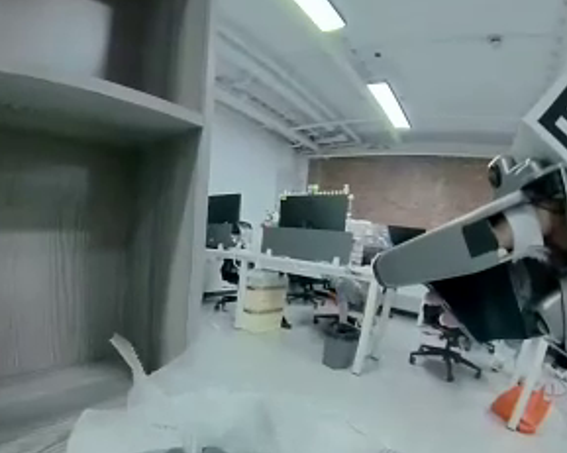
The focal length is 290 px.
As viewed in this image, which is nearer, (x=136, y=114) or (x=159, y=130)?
(x=136, y=114)

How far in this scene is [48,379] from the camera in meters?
0.21

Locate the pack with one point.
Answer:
[240,418]

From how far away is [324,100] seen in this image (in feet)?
13.50

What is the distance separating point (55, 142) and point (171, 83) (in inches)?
5.43

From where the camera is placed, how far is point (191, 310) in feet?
0.89

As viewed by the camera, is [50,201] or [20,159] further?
[50,201]

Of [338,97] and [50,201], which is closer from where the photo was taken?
[50,201]

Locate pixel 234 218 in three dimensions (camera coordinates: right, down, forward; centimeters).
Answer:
(-47.0, -8.5, 293.6)

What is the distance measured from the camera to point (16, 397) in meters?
0.17

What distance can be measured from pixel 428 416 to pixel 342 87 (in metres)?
3.49

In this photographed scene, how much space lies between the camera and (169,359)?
273 millimetres

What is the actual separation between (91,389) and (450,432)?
2.10 m

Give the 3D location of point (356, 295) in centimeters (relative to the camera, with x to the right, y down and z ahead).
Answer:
(67.8, 60.3, 274.9)

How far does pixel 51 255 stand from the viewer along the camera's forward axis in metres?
0.25

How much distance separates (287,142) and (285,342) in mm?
3365

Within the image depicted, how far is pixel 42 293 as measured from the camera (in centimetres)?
23.8

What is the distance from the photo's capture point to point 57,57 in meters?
0.26
